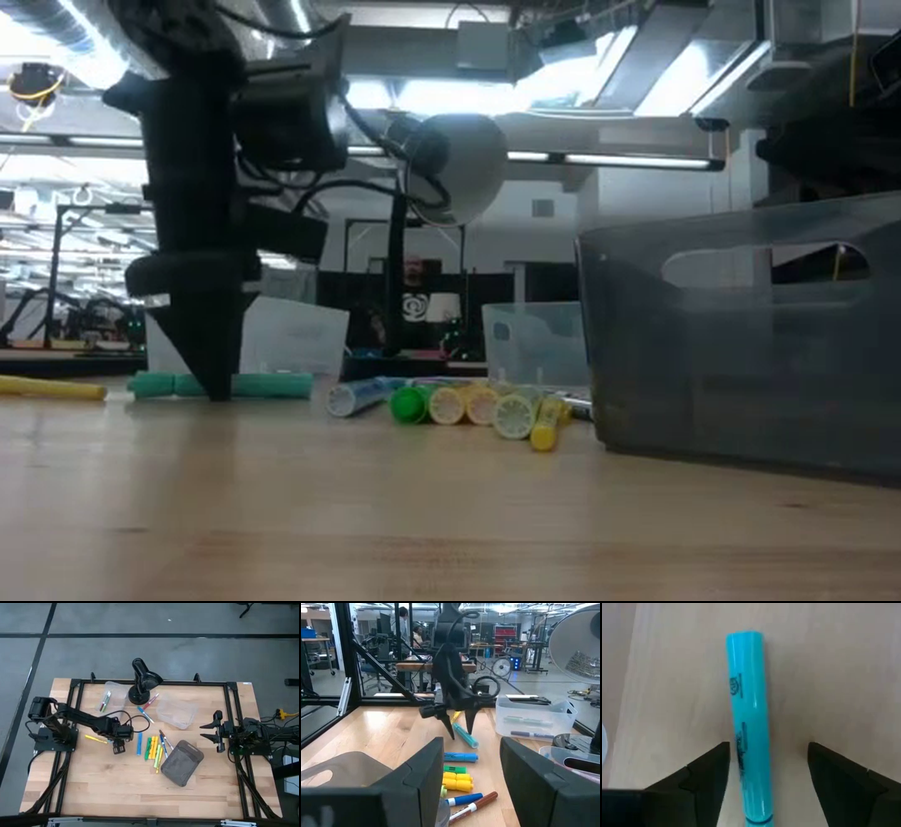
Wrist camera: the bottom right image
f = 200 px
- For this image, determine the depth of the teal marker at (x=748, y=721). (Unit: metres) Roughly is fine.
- 0.10 m
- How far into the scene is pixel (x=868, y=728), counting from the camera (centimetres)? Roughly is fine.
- 11 cm
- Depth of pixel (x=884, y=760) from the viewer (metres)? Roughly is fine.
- 0.11 m
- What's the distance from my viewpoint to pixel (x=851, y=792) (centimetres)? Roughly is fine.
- 7 cm
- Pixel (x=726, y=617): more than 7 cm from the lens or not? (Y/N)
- Y
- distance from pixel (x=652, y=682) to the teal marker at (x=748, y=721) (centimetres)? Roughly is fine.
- 6 cm
